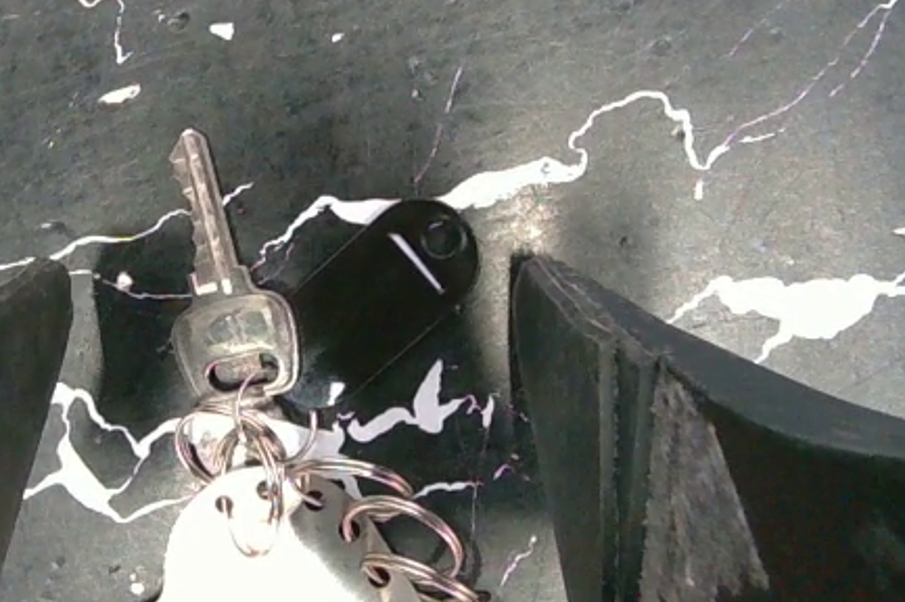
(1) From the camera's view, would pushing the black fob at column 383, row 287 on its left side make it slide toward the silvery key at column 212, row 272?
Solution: no
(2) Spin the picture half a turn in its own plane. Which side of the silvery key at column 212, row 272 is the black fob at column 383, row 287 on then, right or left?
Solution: left
